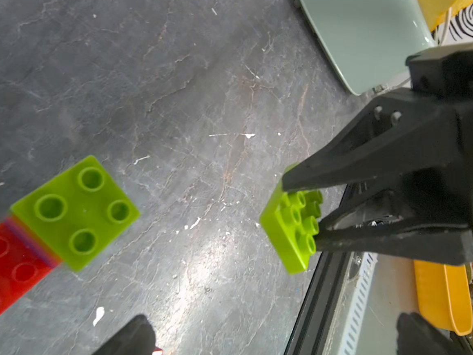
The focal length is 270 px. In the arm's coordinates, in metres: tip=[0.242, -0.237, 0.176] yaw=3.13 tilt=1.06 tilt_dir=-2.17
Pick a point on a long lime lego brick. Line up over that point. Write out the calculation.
Long lime lego brick: at (289, 237)
Going straight down, the gripper lands at: (120, 296)
Offset right in the picture ≈ 0.021 m
Offset up in the picture ≈ 0.030 m
Picture right, in the arm's axes = (cos(yaw), sin(yaw)) = (cos(3.13), sin(3.13)) = (-1.000, 0.012)
Picture up, in the arm's axes = (-sin(yaw), cos(yaw)) = (-0.012, -1.000)
Move = offset right · picture right + offset up · picture up = 0.021 · (-1.000, 0.012) + 0.030 · (-0.012, -1.000) = (-0.021, -0.030) m
Goal = tip + move = (0.242, -0.237) + (-0.021, -0.030) = (0.221, -0.267) m
Length of the move = √((-0.021)² + (-0.030)²) = 0.037 m
Lined up before moving (within 0.02 m)? 0.037 ≥ 0.02, so no
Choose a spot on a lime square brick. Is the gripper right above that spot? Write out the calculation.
Lime square brick: at (77, 210)
Going straight down, the gripper lands at: (120, 296)
Offset right in the picture ≈ -0.056 m
Offset up in the picture ≈ 0.037 m
Picture right, in the arm's axes = (cos(yaw), sin(yaw)) = (cos(3.13), sin(3.13)) = (-1.000, 0.012)
Picture up, in the arm's axes = (-sin(yaw), cos(yaw)) = (-0.012, -1.000)
Move = offset right · picture right + offset up · picture up = -0.056 · (-1.000, 0.012) + 0.037 · (-0.012, -1.000) = (0.056, -0.038) m
Goal = tip + move = (0.242, -0.237) + (0.056, -0.038) = (0.298, -0.275) m
Length of the move = √(0.056² + (-0.038)²) = 0.068 m
Lined up (within 0.02 m)? 0.068 ≥ 0.02, so no
